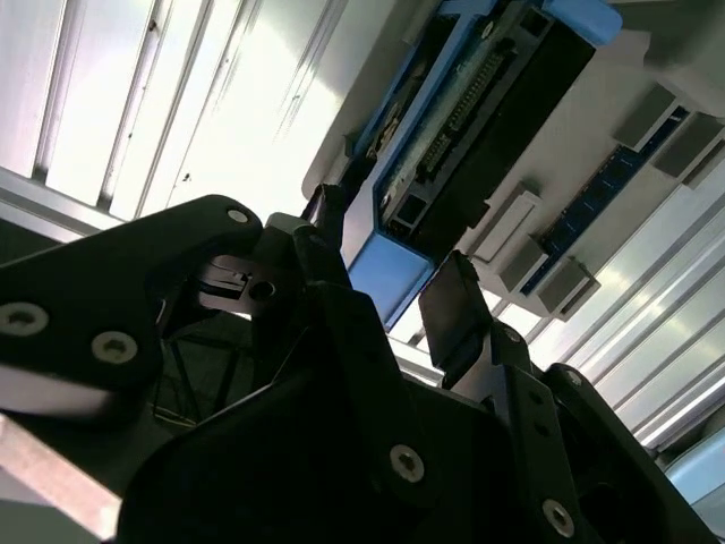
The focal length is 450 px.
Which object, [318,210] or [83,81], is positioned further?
[83,81]

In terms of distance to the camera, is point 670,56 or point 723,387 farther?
point 723,387

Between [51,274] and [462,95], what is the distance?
0.101 meters

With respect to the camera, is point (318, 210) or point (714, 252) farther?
point (714, 252)

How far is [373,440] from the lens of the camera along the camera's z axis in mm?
64

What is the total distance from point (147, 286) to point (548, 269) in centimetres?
25.8

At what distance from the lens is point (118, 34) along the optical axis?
0.241 meters

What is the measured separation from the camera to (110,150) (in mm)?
272

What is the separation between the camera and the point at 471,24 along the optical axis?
0.446 feet

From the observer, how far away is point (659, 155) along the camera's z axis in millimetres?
272

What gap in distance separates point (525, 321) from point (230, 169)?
0.793 feet

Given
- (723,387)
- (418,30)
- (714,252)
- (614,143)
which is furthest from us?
(723,387)

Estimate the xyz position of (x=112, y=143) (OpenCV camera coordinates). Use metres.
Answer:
(-0.150, -0.077, 0.270)

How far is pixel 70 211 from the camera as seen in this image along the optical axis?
29.1 centimetres

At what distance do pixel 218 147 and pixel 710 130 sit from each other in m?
0.285

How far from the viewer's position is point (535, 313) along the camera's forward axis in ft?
1.100

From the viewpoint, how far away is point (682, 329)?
1.159 feet

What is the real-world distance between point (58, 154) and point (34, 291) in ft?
0.858

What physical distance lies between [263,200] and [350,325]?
0.223 metres

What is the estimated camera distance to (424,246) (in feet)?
0.443

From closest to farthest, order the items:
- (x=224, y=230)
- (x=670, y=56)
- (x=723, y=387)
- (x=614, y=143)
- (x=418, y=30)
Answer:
(x=224, y=230) < (x=670, y=56) < (x=418, y=30) < (x=614, y=143) < (x=723, y=387)

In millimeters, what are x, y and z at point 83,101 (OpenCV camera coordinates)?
(-160, -98, 258)

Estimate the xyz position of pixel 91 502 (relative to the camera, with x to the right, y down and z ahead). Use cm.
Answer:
(-3.4, 3.0, 5.6)
